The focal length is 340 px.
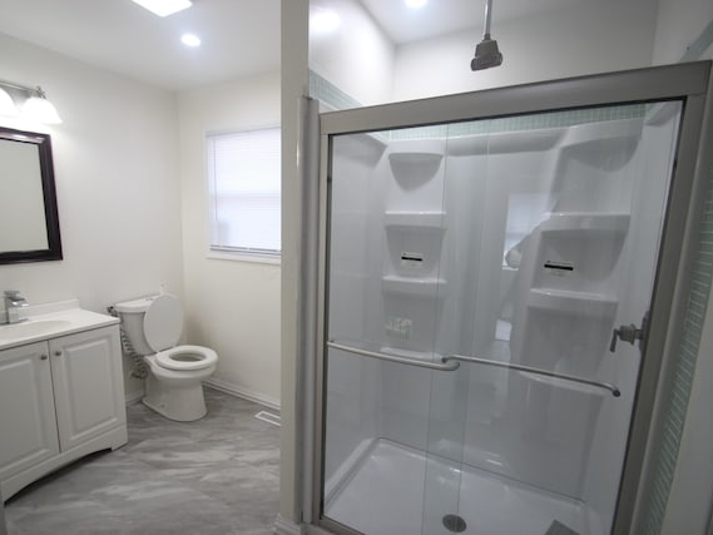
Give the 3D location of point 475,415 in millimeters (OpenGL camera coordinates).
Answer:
(689, -863, -2045)

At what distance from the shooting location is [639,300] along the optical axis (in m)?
1.40

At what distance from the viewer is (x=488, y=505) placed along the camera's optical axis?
182cm

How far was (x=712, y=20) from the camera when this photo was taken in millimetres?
1057

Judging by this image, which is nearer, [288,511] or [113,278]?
[288,511]

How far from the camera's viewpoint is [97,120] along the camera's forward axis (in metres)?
2.39

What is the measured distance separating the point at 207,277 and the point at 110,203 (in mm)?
919

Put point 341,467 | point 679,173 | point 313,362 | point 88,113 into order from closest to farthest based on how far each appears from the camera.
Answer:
point 679,173
point 313,362
point 341,467
point 88,113

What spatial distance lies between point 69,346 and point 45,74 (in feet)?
5.72

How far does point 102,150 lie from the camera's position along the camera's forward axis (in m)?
2.43

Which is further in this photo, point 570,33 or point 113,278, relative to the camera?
point 113,278

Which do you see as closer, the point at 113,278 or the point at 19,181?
the point at 19,181

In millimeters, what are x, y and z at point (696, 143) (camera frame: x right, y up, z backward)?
(901, 331, -963)

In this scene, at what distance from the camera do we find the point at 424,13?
1.81m

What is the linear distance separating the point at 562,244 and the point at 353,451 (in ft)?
5.21

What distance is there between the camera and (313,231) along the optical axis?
1450mm

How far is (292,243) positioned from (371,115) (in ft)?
1.97

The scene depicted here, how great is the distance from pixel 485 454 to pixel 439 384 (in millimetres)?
476

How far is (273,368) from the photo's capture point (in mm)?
2789

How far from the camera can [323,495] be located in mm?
1658

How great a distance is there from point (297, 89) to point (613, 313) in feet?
5.84

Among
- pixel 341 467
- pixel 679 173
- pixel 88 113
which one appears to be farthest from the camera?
pixel 88 113

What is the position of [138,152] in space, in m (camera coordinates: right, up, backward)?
(-1.75, 0.92, -2.66)
